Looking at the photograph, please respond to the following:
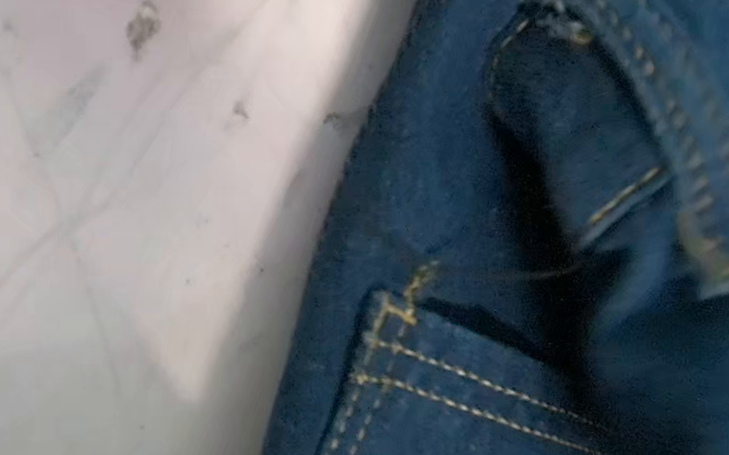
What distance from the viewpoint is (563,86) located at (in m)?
0.12

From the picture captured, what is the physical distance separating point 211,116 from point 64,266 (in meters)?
0.03

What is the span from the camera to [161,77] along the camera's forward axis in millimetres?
86

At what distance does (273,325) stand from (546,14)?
0.256ft

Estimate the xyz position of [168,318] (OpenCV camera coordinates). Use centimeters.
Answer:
(-3.4, 1.5, 8.6)

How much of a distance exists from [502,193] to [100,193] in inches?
3.30

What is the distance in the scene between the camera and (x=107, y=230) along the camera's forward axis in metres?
0.08

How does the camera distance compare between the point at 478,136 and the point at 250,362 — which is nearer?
the point at 250,362

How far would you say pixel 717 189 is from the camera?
120 mm

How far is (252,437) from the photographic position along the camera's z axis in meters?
0.10

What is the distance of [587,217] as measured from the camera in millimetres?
117

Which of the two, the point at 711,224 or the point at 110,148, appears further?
the point at 711,224

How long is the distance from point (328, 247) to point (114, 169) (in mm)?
42

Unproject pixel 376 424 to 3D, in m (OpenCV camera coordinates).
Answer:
(0.002, 0.036, 0.103)

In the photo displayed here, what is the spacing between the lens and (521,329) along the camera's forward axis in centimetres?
12.8

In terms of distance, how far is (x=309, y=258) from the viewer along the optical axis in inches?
4.13

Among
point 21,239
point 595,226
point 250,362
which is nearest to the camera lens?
point 21,239
